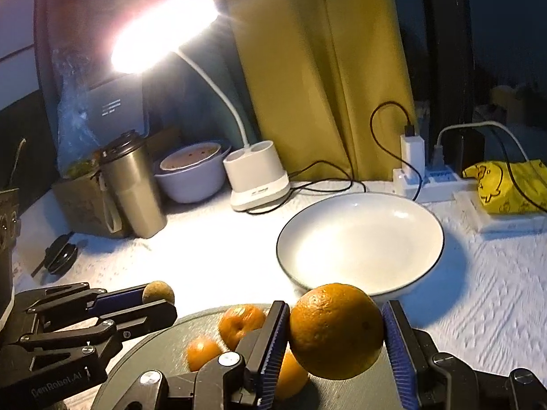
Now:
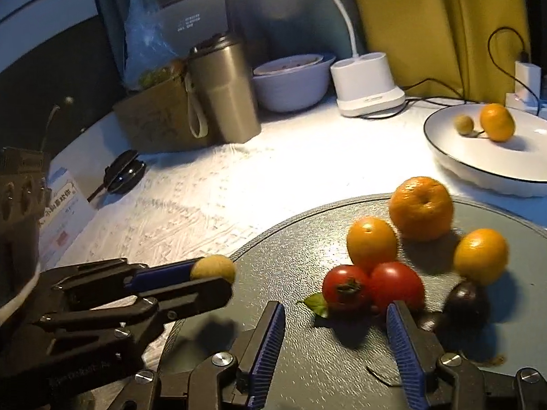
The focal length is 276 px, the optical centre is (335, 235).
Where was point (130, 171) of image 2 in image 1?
[65, 255]
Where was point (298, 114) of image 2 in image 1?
[199, 205]
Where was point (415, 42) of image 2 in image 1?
[300, 127]
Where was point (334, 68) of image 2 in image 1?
[226, 162]
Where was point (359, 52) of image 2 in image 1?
[250, 142]
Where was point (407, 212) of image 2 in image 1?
[228, 337]
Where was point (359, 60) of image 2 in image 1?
[248, 152]
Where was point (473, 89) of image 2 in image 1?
[360, 168]
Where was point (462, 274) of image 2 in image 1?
hidden
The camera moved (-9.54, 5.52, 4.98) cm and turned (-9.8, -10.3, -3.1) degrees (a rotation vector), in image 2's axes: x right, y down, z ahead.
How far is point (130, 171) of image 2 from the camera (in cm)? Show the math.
Match in image 1: (65, 255)
Lens distortion: too large to triangulate
Depth by eye ≈ 35.2 cm
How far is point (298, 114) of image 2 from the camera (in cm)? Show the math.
Match in image 1: (199, 205)
Lens distortion: too large to triangulate
Depth by eye ≈ 42.0 cm
